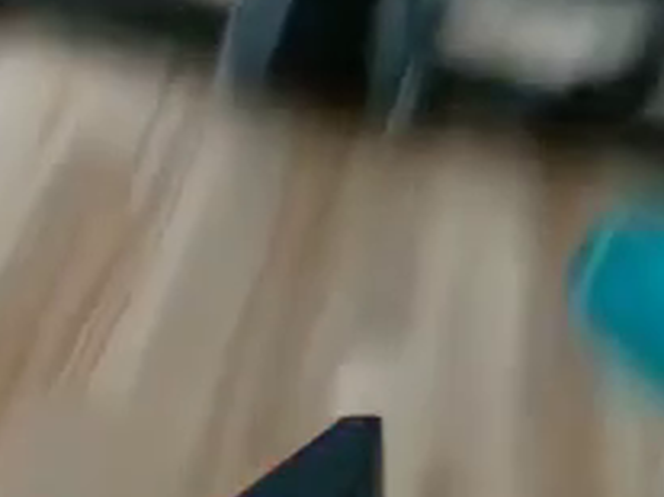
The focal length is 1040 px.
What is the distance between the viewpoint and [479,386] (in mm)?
504

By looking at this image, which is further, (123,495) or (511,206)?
(511,206)

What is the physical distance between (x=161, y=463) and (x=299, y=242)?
6.38 inches

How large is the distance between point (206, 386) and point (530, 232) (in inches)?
8.87

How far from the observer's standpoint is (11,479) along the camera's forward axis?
42.6cm

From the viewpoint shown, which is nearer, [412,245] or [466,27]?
[412,245]

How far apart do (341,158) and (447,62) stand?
0.362 feet

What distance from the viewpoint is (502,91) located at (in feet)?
2.215

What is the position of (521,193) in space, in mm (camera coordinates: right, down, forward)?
(117, -33, 632)

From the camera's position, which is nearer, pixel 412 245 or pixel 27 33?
pixel 412 245

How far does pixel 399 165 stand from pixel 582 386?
18.6 cm

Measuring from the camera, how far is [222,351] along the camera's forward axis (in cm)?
49.6

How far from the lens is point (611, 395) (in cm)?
51.5

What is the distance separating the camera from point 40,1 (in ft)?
2.210

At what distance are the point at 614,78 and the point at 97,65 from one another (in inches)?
12.87

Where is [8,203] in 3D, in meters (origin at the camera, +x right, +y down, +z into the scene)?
(-0.162, -0.022, 0.548)

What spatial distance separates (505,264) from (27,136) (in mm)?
272

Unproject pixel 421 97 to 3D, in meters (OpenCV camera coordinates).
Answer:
(0.059, -0.096, 0.668)

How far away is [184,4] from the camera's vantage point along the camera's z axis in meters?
0.694

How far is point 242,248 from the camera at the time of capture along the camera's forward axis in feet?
1.809

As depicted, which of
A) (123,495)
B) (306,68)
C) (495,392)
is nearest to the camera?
(123,495)

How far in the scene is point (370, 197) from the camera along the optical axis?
60.3 cm

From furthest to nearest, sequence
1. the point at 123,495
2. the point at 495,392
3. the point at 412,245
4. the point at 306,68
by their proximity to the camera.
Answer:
the point at 306,68, the point at 412,245, the point at 495,392, the point at 123,495
